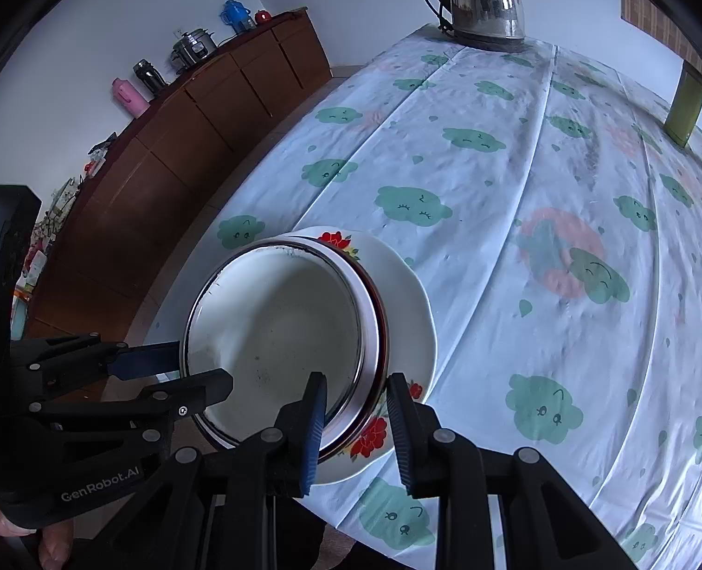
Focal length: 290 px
Measured from the camera, is point (473, 140) farther than point (389, 291)? Reply YES or NO. YES
Measured from the camera, is point (291, 167) farther than point (240, 385)? Reply YES or NO. YES
Measured from the camera, is point (266, 71) farther than point (319, 401)? Reply YES or NO. YES
Estimate depth: point (410, 311). I need it in m. 0.168
